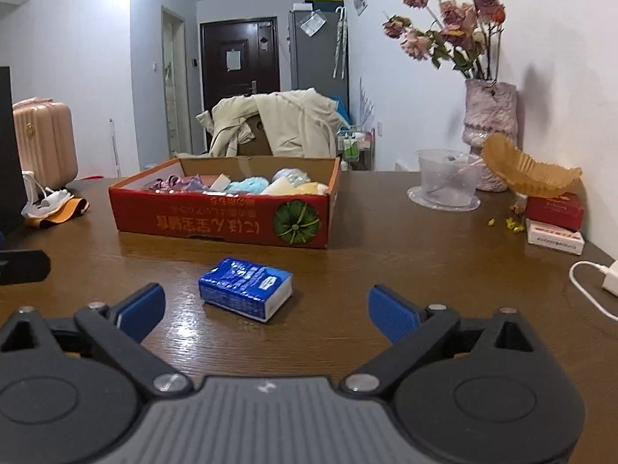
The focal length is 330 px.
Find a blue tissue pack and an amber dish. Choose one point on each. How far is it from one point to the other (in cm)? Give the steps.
Blue tissue pack: at (245, 289), depth ≈ 28.6 cm
Amber dish: at (530, 170), depth ≈ 47.7 cm
Gap in the image plane ≈ 54.3 cm
Depth gap = 47.7 − 28.6 = 19.1 cm
Distance = √(gap in the image plane² + depth gap²) = √(54.3² + 19.1²) = 57.6 cm
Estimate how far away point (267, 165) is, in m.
0.621
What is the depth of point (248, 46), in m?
4.454
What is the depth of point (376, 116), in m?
2.002
